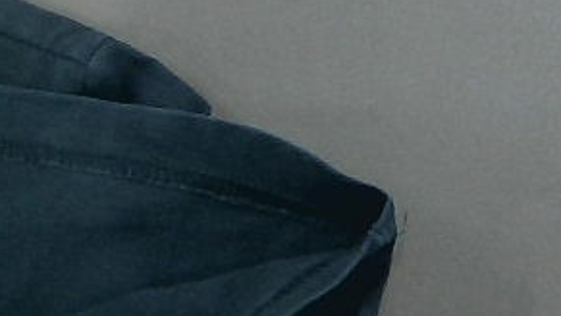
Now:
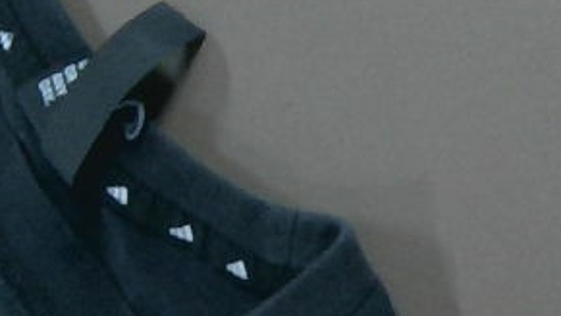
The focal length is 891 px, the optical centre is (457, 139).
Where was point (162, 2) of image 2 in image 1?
out of view
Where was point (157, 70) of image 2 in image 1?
out of view
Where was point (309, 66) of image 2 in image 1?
out of view
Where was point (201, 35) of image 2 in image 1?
out of view
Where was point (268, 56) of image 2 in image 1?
out of view
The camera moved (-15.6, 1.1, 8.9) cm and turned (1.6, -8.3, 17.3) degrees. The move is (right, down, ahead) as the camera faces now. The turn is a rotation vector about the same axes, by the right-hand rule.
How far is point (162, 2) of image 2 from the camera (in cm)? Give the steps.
Same point in image 1: out of view, so can't triangulate
Depth by eye ≈ 24.7 cm
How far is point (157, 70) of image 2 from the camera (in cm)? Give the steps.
Same point in image 1: out of view, so can't triangulate
Depth by eye ≈ 24.6 cm
